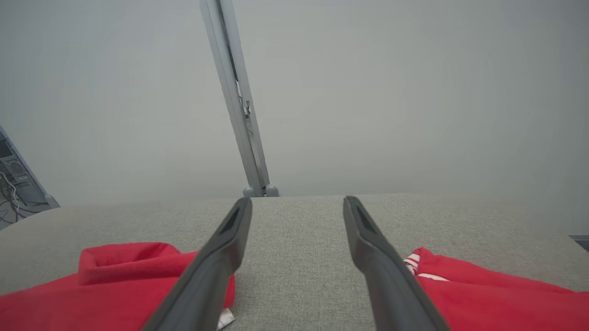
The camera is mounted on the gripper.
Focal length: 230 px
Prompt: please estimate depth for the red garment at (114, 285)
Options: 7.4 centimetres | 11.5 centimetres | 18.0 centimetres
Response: 18.0 centimetres

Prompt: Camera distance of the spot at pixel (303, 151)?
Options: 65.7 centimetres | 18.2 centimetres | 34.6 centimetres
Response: 65.7 centimetres

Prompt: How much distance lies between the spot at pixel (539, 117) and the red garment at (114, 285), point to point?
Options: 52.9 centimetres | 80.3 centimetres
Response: 80.3 centimetres

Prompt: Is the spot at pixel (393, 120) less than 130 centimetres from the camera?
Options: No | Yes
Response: Yes

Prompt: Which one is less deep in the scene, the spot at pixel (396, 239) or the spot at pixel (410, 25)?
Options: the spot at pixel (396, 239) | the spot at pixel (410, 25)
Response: the spot at pixel (396, 239)

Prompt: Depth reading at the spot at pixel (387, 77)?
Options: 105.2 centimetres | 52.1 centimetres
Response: 52.1 centimetres

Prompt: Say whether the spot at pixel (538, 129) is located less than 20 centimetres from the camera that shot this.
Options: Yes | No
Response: No

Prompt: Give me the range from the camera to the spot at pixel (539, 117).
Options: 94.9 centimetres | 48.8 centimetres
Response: 48.8 centimetres

